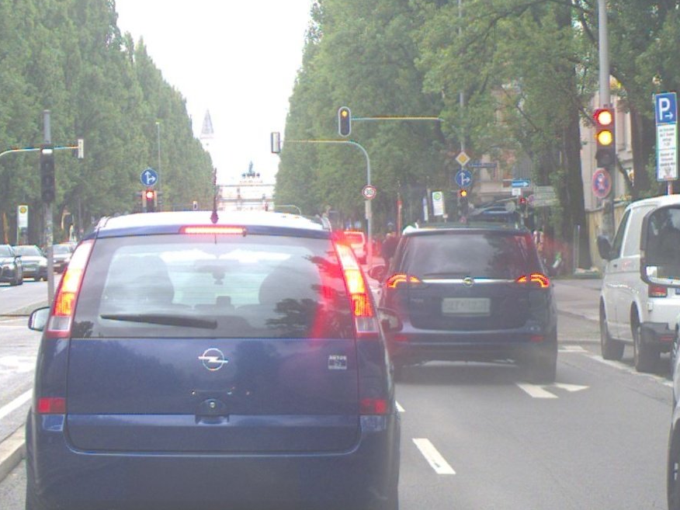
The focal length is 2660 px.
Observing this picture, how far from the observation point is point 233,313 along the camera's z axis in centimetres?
1192

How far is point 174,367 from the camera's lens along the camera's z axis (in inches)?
448

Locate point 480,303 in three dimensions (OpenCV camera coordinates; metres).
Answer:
(1.41, 0.49, 26.73)

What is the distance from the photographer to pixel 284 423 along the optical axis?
1138cm

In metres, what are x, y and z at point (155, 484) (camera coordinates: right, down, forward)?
(-0.79, 0.97, 11.31)

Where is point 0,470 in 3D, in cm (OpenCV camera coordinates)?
(-202, 128, 1577)

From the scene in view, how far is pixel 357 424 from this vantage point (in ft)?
37.5

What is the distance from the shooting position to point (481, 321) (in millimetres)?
26658

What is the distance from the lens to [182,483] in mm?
11329

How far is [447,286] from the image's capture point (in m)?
26.7

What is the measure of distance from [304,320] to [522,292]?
15039 millimetres

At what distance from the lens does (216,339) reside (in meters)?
11.4

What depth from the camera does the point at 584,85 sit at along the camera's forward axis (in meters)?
67.3
